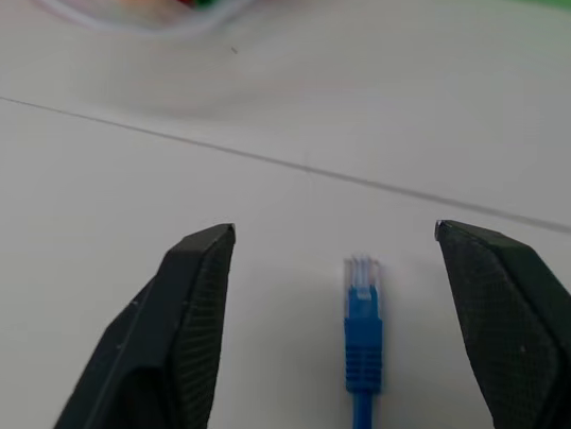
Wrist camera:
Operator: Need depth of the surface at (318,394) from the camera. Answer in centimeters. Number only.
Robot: 11.8
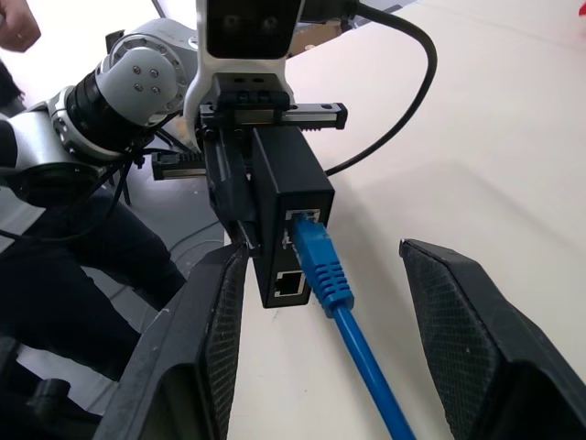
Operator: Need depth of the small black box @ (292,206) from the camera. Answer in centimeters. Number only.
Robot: 11.9
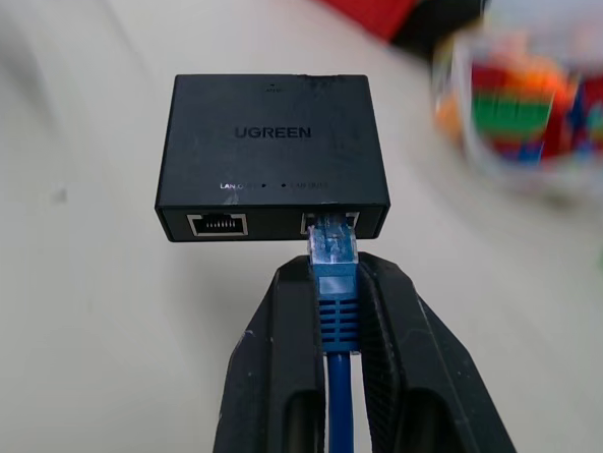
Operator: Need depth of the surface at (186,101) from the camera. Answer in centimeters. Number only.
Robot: 10.8
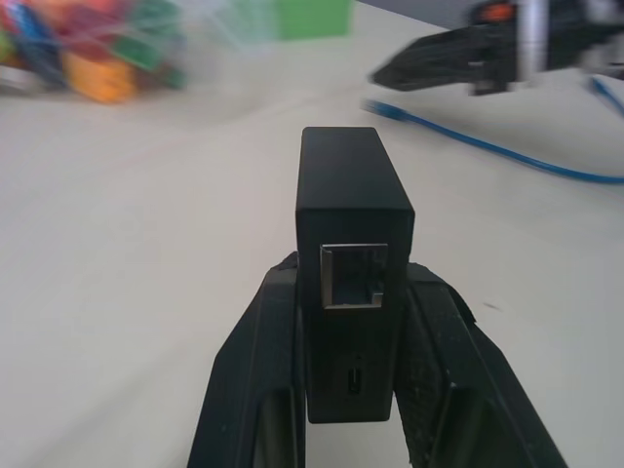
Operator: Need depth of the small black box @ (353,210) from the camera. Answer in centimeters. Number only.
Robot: 6.6
